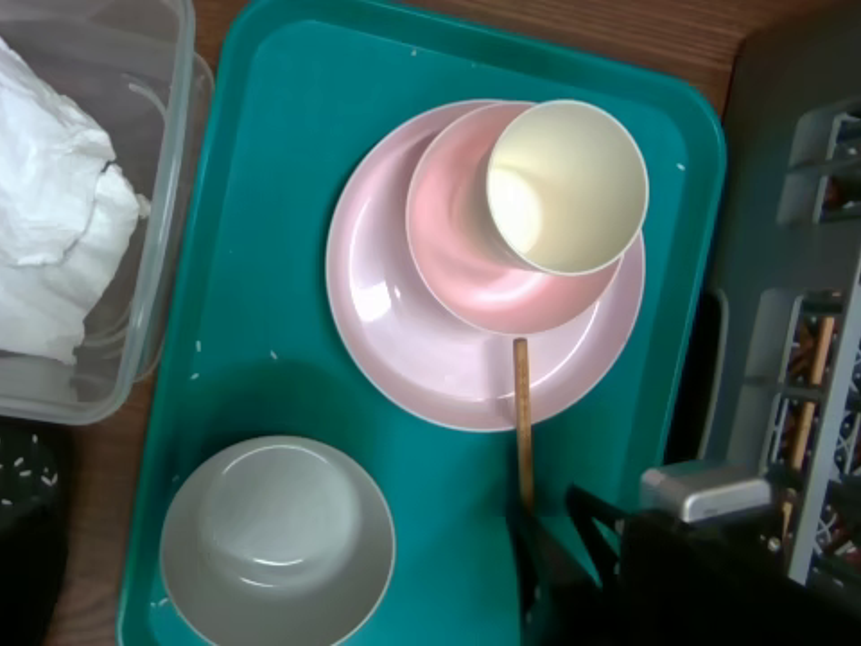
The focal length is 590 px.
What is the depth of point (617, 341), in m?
0.341
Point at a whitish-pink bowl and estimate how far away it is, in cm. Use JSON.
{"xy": [461, 252], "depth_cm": 33.1}
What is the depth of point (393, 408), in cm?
34.7
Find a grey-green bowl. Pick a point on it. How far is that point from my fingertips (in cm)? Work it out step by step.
Where the fingertips would meet: at (341, 531), depth ≈ 9.5 cm
Grey-green bowl: at (277, 544), depth ≈ 34.2 cm
Ahead = object depth - fingertip depth = 34.2 - 9.5 = 24.7 cm
Right of the fingertips ≈ -4.0 cm
Down from the fingertips ≈ 9.5 cm
Total distance = √(ahead² + right² + down²) = √(24.7² + (-4.0)² + 9.5²) = 26.8 cm
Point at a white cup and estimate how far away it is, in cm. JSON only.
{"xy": [569, 162], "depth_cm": 29.1}
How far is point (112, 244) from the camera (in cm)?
30.9
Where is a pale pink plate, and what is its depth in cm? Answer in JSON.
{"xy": [400, 341], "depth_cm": 34.0}
